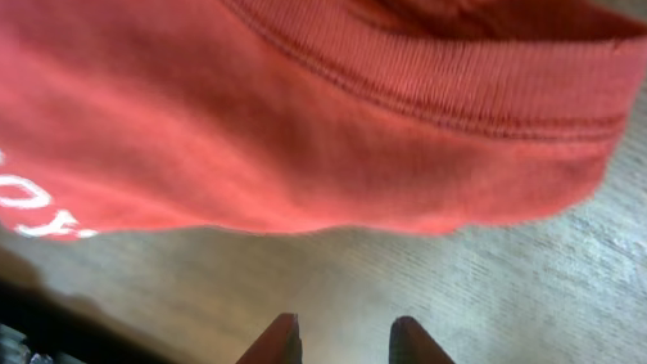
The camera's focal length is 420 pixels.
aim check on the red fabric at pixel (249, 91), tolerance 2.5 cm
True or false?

False

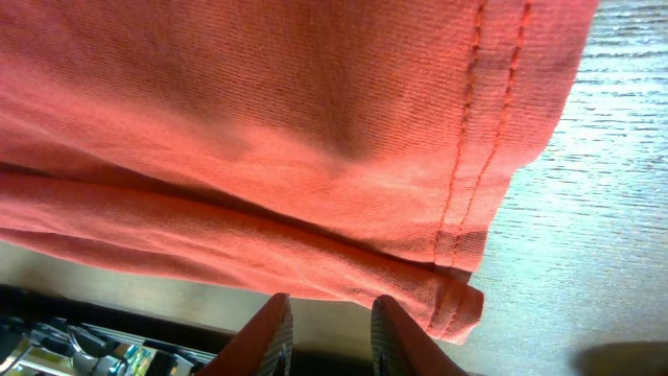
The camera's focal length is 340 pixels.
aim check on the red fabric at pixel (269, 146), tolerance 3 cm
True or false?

False

